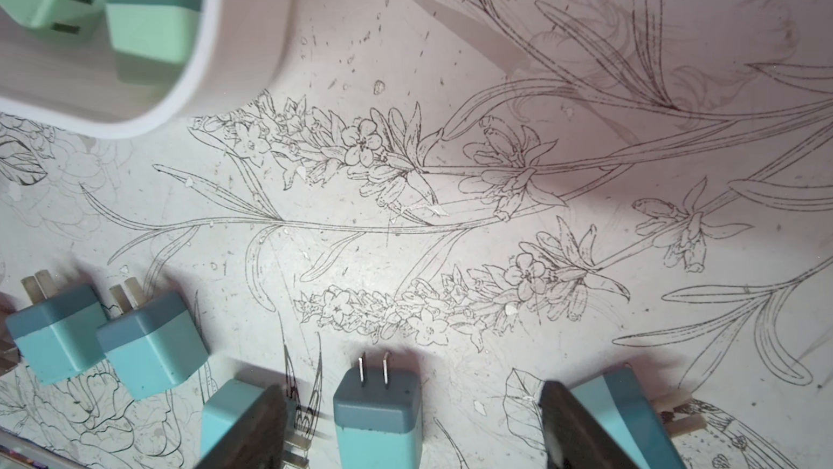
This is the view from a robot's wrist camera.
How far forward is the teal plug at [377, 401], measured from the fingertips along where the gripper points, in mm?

Around 56 millimeters to go.

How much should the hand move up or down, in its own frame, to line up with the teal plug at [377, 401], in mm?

The gripper's vertical error to the teal plug at [377, 401], expressed in its own frame, is 75 millimeters down.

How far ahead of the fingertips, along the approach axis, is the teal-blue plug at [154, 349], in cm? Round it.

8 centimeters more.

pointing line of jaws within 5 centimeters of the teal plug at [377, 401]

Nope

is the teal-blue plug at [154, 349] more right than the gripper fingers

Nope

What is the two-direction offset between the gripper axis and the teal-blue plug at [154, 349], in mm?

The gripper should go 142 millimeters left and 68 millimeters down.

